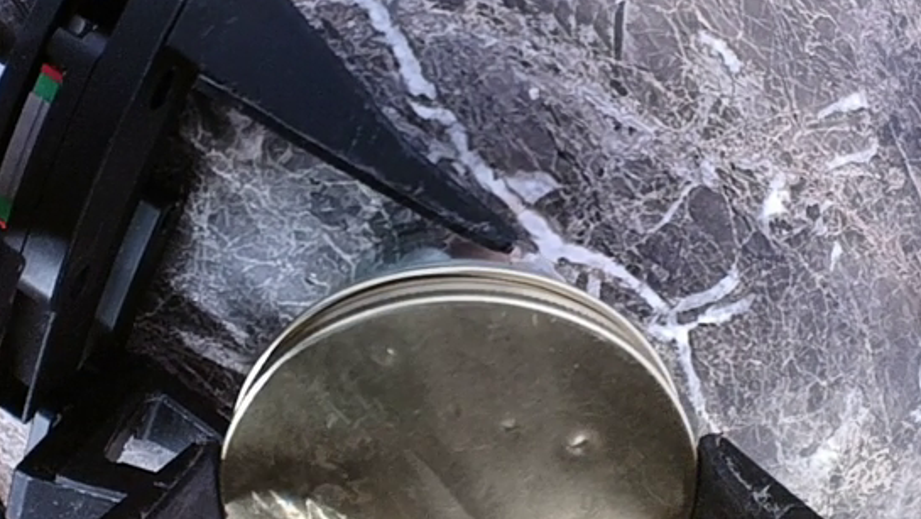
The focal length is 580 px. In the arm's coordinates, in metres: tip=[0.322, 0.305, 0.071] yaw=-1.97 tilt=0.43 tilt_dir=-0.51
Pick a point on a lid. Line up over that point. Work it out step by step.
Lid: at (463, 418)
Going straight down, the gripper lands at: (457, 476)
Error right in the picture ~ 0.001 m
Error up in the picture ~ 0.017 m
Picture right, in the arm's axes = (cos(yaw), sin(yaw)) = (cos(-1.97), sin(-1.97)) = (-0.389, -0.921)
Picture up, in the arm's axes = (-sin(yaw), cos(yaw)) = (0.921, -0.389)
Move = error right * picture right + error up * picture up = 0.001 * (-0.389, -0.921) + 0.017 * (0.921, -0.389) = (0.015, -0.008) m
Target = tip + move = (0.322, 0.305) + (0.015, -0.008) = (0.337, 0.297) m
Length of the move = sqrt(0.015**2 + (-0.008)**2) = 0.017 m
Already lined up (within 0.02 m)? 0.017 < 0.02, so yes
